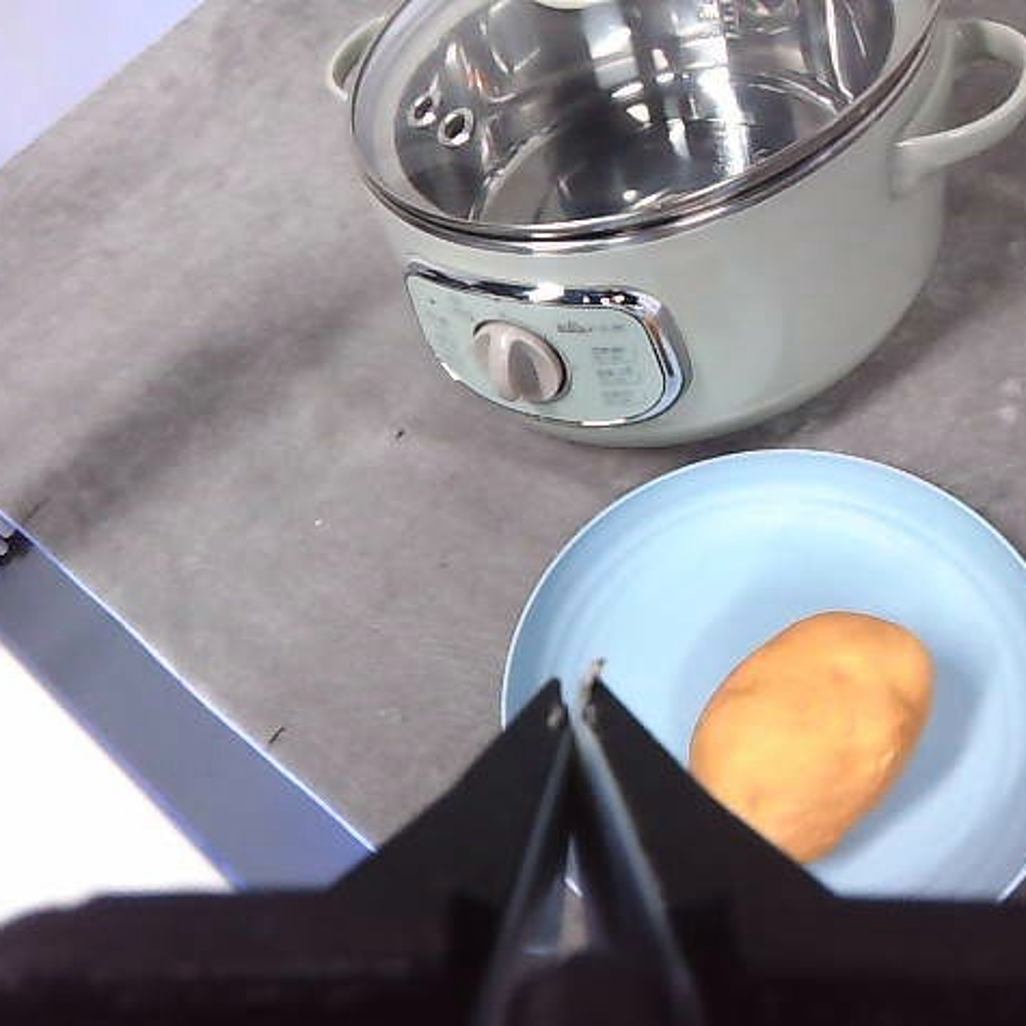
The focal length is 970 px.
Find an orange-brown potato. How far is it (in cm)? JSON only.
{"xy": [804, 735], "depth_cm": 29.8}
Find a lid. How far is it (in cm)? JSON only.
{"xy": [506, 117], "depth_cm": 44.7}
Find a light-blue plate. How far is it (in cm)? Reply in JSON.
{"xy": [737, 545], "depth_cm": 40.0}
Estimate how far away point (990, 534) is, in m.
0.356
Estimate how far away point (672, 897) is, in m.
0.078
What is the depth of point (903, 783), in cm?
33.7
